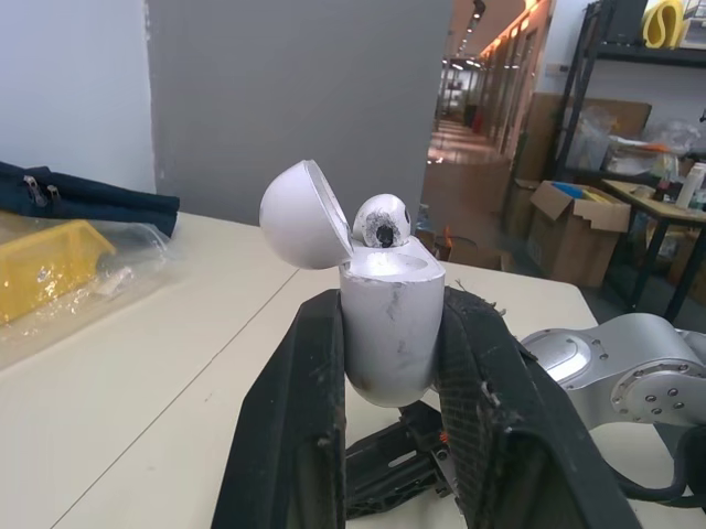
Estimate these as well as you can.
The spot at pixel [177, 161] has a depth from the camera of 84.4 centimeters.
The straight-line distance between the spot at pixel [644, 371] and the spot at pixel [177, 161] is 83.5 centimeters.
From the look of it, the spot at pixel [164, 408] is 31.7 centimeters from the camera.
